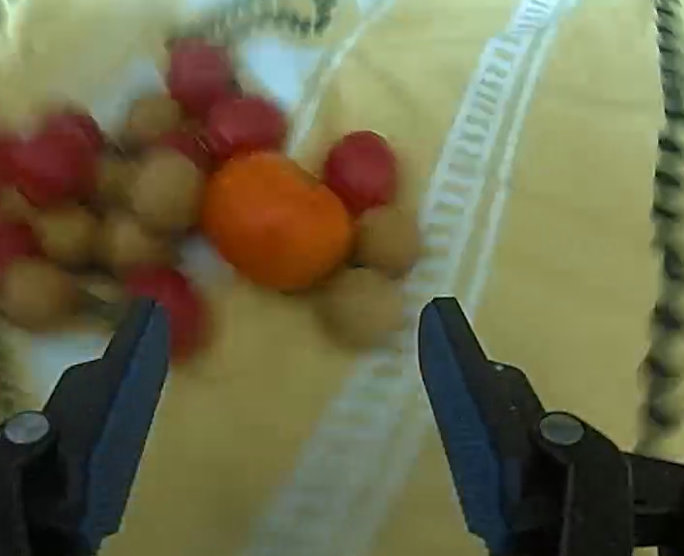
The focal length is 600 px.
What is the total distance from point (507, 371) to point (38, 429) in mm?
73

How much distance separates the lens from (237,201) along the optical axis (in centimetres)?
17.1

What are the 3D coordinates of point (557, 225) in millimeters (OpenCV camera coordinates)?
(77, -16, 201)

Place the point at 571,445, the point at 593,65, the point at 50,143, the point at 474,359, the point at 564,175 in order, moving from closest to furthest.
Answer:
the point at 571,445 → the point at 474,359 → the point at 50,143 → the point at 564,175 → the point at 593,65

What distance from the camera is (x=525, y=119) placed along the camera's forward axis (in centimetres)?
23.1

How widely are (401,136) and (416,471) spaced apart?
123 mm

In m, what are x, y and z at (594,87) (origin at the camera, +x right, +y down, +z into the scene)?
(0.117, -0.081, 0.242)

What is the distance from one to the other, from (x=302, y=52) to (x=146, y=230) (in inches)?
3.93

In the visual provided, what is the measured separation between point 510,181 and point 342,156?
6.4 centimetres

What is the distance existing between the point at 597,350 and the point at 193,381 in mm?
126

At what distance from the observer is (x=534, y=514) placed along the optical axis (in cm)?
7.1

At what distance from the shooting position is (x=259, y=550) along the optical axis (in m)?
0.147

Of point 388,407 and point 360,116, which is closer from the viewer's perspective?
point 388,407

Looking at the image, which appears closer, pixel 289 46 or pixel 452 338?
pixel 452 338

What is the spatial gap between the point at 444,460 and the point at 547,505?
9.5 centimetres

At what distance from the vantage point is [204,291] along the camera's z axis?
0.599 ft

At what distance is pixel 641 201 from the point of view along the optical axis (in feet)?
0.707

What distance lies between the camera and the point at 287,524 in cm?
15.1

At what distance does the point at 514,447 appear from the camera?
0.080 m

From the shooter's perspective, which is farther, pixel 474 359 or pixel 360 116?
pixel 360 116

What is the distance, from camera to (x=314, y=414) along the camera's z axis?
6.78 inches

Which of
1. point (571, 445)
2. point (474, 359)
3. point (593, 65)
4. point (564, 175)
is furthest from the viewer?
point (593, 65)

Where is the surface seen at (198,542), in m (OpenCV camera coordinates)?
(-0.037, 0.074, 0.148)
